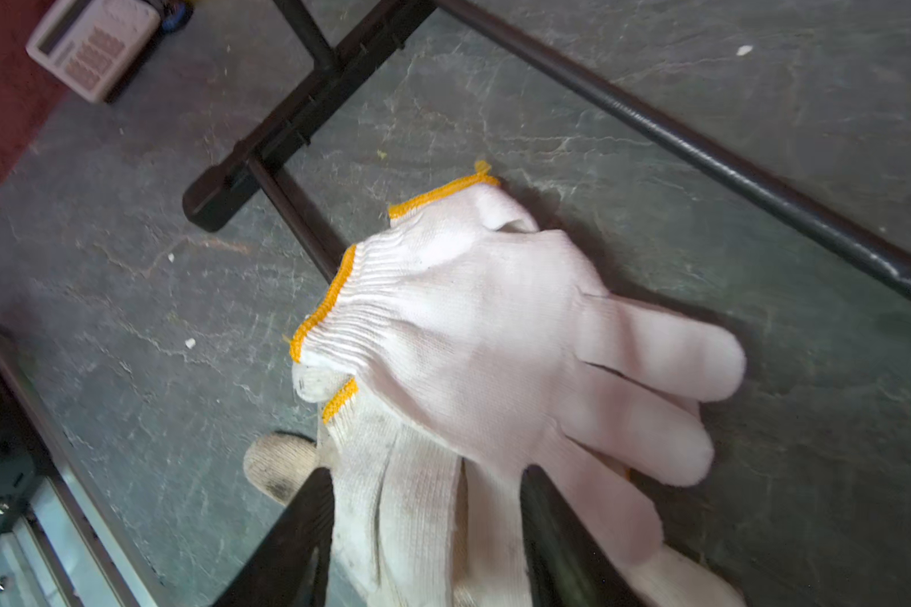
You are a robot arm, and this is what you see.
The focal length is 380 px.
Which way to the glove located at (471, 318) from the tool tip, left or right?
right
How much reach is still needed along the approach axis to get level with the glove located at (471, 318) in millimeters? Digits only.
86
